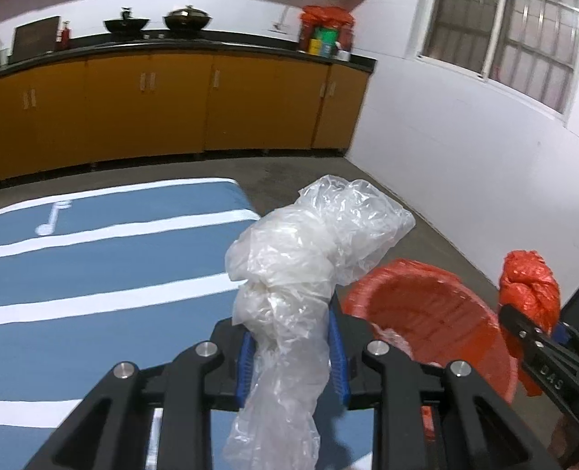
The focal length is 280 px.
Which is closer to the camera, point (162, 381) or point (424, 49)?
point (162, 381)

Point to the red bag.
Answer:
(529, 287)

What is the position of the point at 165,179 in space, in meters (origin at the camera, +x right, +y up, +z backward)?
(-0.702, 0.308, -1.434)

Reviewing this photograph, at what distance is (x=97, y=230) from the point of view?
1.127 ft

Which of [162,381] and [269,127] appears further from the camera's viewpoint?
[269,127]

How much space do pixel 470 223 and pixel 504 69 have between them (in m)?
0.99

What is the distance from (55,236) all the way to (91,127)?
1326 mm

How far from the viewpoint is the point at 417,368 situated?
6.9cm

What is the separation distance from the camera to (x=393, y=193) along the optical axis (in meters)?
1.83

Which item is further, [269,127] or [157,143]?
[269,127]

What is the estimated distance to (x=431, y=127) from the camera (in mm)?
1453

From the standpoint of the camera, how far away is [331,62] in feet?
5.28

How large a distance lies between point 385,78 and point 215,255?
191.1 centimetres

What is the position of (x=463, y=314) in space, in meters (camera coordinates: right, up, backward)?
(0.299, -0.139, -0.398)

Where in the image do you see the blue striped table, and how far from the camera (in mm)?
[67, 277], 265 mm

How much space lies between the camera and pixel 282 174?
172.9 centimetres

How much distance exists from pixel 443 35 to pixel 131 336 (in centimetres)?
222.2

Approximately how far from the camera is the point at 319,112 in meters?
1.82

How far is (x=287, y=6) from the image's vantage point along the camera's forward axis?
1658mm

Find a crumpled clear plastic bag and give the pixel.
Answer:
[308, 260]
